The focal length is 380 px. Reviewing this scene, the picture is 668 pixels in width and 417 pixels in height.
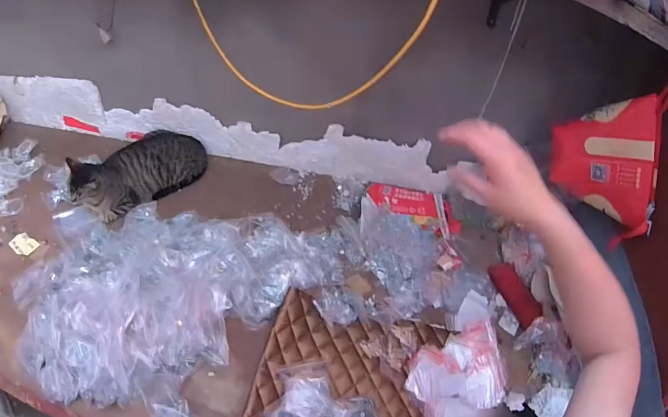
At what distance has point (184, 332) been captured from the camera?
700 millimetres

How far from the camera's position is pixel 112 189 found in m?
0.867

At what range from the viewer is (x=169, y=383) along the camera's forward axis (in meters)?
0.636

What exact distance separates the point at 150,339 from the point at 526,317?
0.927m

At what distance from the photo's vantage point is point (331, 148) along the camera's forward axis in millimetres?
1104

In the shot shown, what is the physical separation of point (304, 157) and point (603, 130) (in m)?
0.852

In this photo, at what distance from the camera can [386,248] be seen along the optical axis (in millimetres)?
992

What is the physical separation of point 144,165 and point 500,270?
104.4 centimetres

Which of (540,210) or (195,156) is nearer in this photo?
(540,210)

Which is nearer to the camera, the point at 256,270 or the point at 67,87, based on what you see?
the point at 256,270

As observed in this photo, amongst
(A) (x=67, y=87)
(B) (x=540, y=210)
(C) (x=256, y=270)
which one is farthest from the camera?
(A) (x=67, y=87)

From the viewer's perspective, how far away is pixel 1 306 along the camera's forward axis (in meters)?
0.644

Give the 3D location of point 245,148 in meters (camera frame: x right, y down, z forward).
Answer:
(-0.267, -0.182, 1.105)

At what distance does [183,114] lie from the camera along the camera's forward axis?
102.6cm

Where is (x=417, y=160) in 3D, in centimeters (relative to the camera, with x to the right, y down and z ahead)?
(25.1, -13.9, 110.1)

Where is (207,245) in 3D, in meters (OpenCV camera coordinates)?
(-0.304, 0.095, 0.876)

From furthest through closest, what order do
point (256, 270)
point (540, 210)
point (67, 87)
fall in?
1. point (67, 87)
2. point (256, 270)
3. point (540, 210)

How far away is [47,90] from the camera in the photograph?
0.968m

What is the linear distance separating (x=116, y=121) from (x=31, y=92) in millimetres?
396

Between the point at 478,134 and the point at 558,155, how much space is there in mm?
563

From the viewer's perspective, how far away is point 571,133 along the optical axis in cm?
75.1

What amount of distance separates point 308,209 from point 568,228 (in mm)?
774

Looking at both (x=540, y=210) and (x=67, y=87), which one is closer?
(x=540, y=210)
